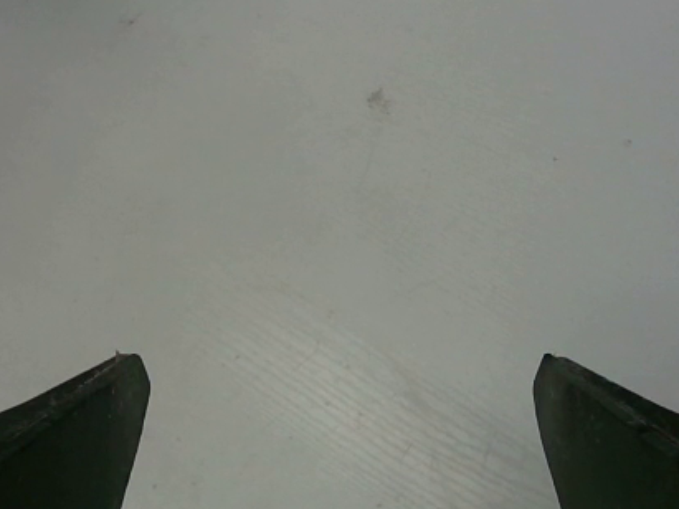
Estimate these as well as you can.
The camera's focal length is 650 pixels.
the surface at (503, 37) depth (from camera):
39.3 centimeters.
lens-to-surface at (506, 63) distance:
38.4 centimeters.
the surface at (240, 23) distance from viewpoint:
43.5 centimeters.
